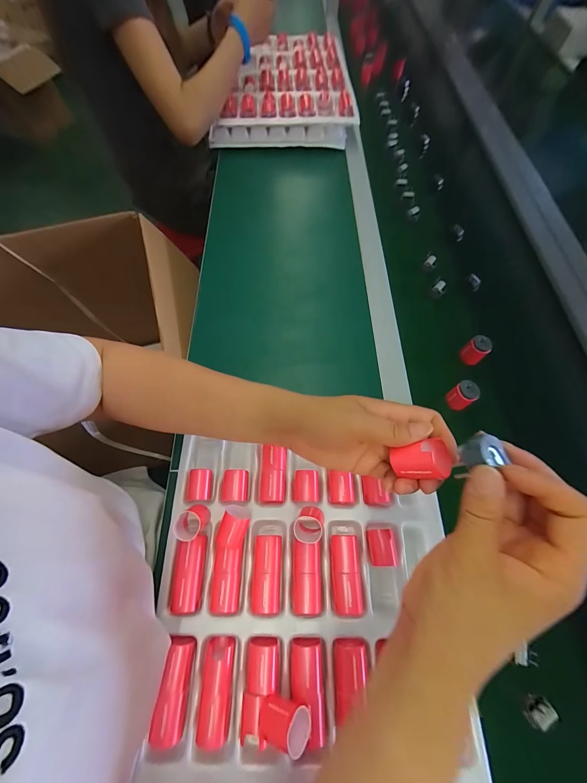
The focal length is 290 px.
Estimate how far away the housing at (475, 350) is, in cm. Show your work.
Edge pixels: (462, 362), (489, 338)
True span ≈ 5.6 cm
Span in pixels = sqrt((489 - 462)^2 + (362 - 338)^2) = 36 px
Depth = focal length * true span / span in pixels = 290 * 5.6 / 36 = 45.1 cm
